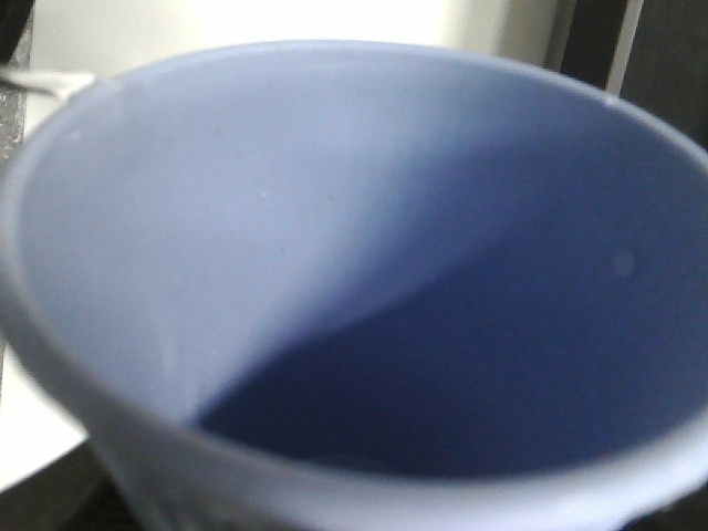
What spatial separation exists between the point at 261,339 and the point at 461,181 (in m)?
0.053

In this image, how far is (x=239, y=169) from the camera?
9.9cm

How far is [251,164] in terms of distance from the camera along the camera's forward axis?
0.326 ft

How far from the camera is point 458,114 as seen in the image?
99 millimetres

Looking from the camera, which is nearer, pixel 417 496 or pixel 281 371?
pixel 417 496

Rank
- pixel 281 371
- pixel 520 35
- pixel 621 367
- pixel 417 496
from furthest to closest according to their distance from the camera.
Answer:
pixel 520 35 > pixel 281 371 > pixel 621 367 > pixel 417 496

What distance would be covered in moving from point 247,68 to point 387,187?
0.034 metres

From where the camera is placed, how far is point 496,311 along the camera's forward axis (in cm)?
11.0

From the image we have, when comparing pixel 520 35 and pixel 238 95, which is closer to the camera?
pixel 238 95

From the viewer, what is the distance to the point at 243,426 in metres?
0.123

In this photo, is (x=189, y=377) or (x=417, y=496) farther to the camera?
(x=189, y=377)

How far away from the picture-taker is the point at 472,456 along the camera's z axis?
4.69 inches

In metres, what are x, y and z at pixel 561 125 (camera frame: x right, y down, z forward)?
(0.037, -0.022, 0.096)

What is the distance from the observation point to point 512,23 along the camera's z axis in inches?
11.80

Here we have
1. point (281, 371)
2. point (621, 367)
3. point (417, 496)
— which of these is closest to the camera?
point (417, 496)

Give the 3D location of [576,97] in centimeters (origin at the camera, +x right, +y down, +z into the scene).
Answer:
(3.9, -2.7, 9.4)

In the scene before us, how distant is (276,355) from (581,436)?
0.062m

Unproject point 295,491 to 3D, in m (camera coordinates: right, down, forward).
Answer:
(-0.005, 0.022, 0.051)

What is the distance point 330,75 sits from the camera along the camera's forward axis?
0.096 m

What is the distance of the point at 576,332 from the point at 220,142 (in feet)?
0.235

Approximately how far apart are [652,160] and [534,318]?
1.35 inches

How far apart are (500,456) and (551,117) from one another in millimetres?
68

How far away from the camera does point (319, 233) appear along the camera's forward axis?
11.0cm
